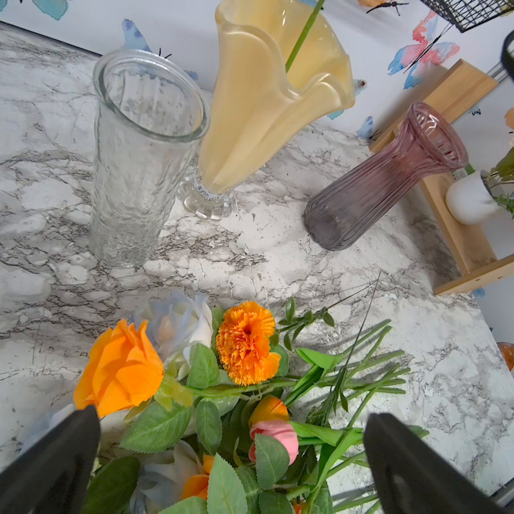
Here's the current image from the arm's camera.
- After turning the printed photo 180 degrees, which side of the purple vase at (425, 150) is the orange rose at (122, 375) on, right or left?
A. left
B. right
- B.
- Someone meant to say 'the right one' of the yellow vase at (268, 100) and the orange rose at (122, 375), as the camera sees them, but said 'the left one' by mistake. Which did they intend, the yellow vase at (268, 100) or the orange rose at (122, 375)?
A. the yellow vase
B. the orange rose
- A.
- Sweeping the yellow vase at (268, 100) away from the purple vase at (425, 150) means moving it which way in the image, left or right?
A. right
B. left
- B.
